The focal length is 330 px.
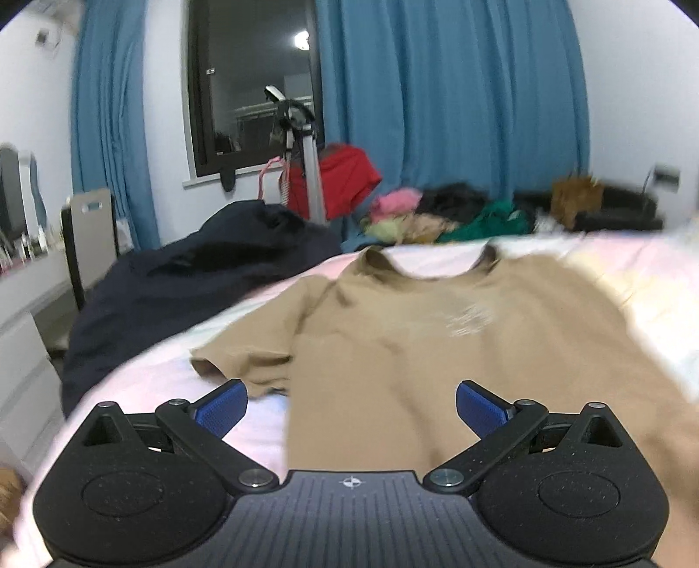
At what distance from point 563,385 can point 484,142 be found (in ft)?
5.552

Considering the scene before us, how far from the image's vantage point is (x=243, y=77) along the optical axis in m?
1.437

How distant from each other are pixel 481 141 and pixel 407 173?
48.4 centimetres

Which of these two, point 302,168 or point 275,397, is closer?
point 275,397

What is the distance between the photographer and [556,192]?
1.461 meters

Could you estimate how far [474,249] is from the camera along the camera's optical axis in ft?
1.885

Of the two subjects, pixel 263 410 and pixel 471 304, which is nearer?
pixel 263 410

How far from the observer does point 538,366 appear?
24.4 cm

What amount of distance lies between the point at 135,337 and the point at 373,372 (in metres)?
0.297

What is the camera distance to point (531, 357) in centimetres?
25.4

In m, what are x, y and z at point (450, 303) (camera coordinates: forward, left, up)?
(0.355, -0.112, 0.000)

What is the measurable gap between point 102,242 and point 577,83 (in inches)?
110.02

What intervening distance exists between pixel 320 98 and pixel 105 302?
1518mm

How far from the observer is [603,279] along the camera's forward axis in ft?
1.327

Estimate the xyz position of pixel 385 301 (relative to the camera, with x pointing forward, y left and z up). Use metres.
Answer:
(0.380, -0.040, 0.002)

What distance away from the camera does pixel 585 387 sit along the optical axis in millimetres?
213

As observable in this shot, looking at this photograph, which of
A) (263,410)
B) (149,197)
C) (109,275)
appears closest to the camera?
(263,410)

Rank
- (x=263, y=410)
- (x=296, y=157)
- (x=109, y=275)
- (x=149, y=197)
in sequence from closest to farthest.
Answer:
(x=263, y=410), (x=109, y=275), (x=296, y=157), (x=149, y=197)

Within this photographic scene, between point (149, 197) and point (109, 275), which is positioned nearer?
point (109, 275)

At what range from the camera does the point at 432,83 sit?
136.5 centimetres

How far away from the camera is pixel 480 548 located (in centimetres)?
4.1

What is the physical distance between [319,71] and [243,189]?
75.9cm

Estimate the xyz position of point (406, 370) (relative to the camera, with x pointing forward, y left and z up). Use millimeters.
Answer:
(260, -46, -55)
